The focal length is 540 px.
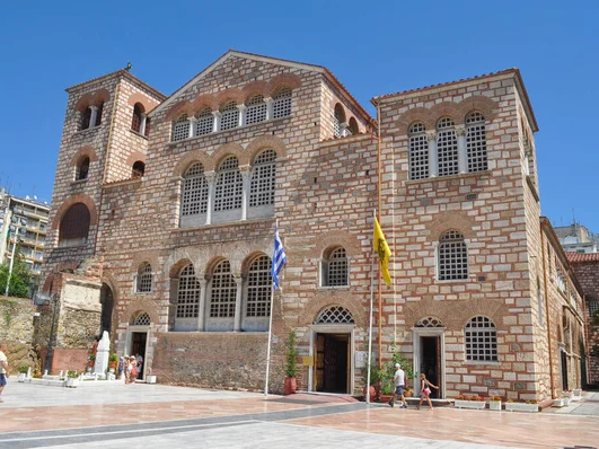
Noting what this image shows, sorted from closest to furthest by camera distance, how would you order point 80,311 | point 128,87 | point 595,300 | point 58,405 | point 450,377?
point 58,405
point 450,377
point 80,311
point 128,87
point 595,300

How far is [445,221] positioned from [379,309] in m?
3.65

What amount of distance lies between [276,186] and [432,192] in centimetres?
628

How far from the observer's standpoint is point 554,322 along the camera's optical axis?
892 inches

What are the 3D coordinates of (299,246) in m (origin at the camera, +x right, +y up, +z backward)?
(0.00, -0.83, -20.27)

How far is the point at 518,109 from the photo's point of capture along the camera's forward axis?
1787 cm

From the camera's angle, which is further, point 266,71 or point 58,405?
point 266,71

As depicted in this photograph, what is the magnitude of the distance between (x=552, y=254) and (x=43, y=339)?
22757mm

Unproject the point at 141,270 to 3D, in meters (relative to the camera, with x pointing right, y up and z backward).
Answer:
(-7.20, -2.08, -24.45)

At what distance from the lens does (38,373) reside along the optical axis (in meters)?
22.0

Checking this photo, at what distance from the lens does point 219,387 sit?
20.6 m

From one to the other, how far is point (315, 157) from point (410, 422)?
37.4ft

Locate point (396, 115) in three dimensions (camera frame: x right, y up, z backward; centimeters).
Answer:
(356, 399, -1969)

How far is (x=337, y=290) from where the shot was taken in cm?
1902

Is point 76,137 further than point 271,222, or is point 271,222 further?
point 76,137

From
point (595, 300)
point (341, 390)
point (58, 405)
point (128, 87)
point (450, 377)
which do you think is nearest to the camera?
point (58, 405)

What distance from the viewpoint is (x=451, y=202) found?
17927 millimetres

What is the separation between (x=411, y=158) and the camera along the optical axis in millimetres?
19207

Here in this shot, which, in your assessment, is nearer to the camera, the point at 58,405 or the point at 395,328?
the point at 58,405

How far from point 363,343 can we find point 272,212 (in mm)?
6512

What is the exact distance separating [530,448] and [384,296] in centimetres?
955

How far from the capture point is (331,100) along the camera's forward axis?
22.3 metres

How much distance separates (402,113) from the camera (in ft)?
64.3
